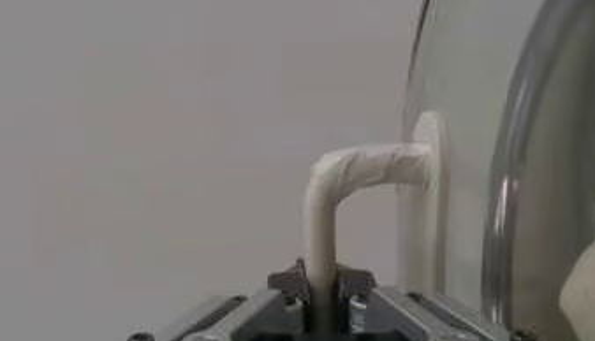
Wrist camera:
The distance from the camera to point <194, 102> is 53.8 centimetres.
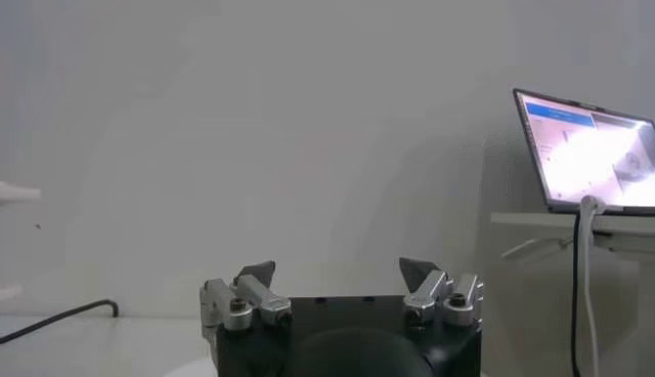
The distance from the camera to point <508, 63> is 70.4 centimetres.
